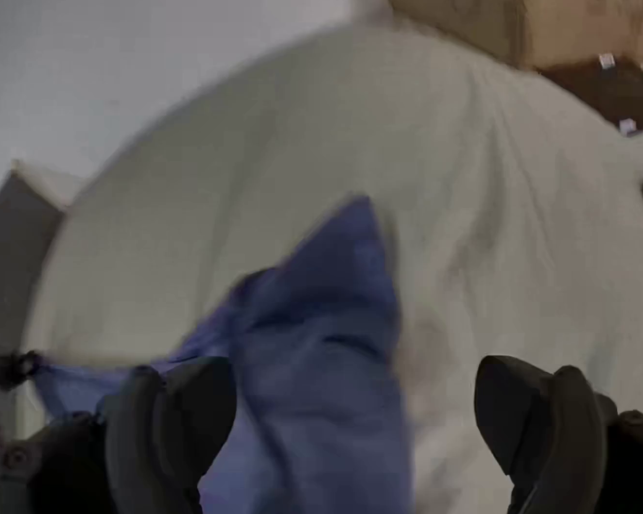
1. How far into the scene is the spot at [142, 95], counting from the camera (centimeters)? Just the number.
68.9
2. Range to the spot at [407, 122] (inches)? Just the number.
10.0
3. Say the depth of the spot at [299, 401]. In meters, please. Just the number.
0.177
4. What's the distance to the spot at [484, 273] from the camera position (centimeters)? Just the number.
15.7
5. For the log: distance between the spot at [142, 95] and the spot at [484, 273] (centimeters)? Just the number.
103.5
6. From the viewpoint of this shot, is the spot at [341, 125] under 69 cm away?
Yep
